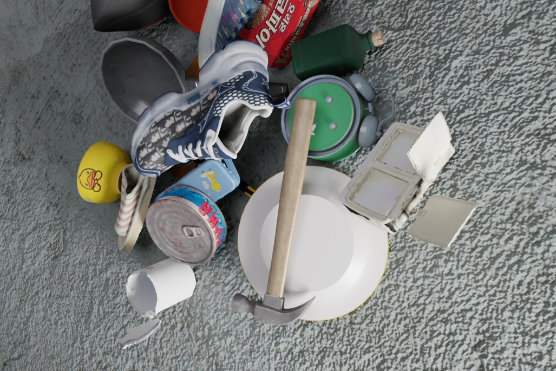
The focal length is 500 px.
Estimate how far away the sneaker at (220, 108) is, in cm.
72.3
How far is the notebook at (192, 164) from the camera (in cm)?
89.3
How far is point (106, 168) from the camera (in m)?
0.894
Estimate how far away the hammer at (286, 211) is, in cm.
71.4
